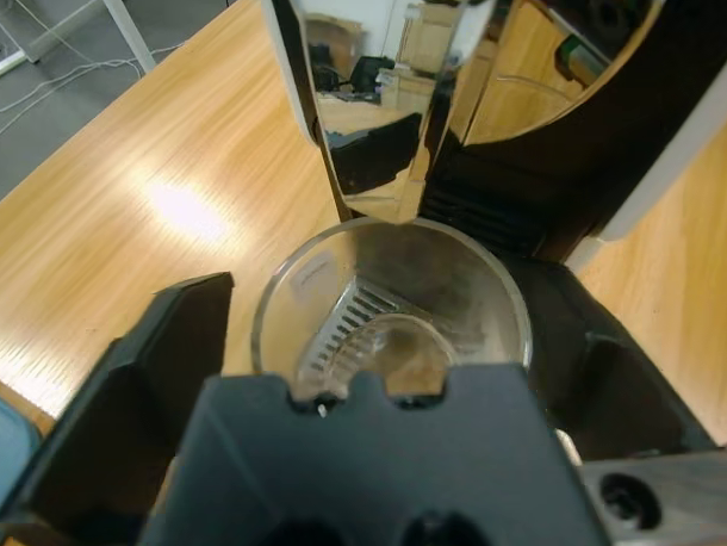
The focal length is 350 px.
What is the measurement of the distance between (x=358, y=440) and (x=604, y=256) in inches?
8.86

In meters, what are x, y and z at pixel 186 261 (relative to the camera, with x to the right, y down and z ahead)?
(-0.123, -0.008, 0.247)

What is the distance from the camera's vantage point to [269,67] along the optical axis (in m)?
0.35

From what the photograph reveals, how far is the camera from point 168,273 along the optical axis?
0.24 metres

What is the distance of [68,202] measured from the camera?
0.29 m

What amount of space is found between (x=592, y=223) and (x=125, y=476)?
12.3 cm

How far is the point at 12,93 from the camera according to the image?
1.90m

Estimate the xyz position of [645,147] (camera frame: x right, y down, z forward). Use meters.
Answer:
(0.057, -0.025, 0.072)

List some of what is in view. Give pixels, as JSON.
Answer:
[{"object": "glass cup", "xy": [393, 312]}]

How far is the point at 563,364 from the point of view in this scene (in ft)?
0.28

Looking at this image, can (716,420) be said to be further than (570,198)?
Yes

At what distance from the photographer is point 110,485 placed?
2.56 inches

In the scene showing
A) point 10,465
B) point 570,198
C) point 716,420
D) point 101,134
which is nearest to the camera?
point 570,198

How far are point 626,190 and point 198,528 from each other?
0.10 metres

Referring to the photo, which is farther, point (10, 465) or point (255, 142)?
point (255, 142)

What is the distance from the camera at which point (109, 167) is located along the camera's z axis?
12.06 inches

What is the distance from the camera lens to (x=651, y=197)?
0.08 meters

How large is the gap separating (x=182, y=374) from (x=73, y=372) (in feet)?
0.61
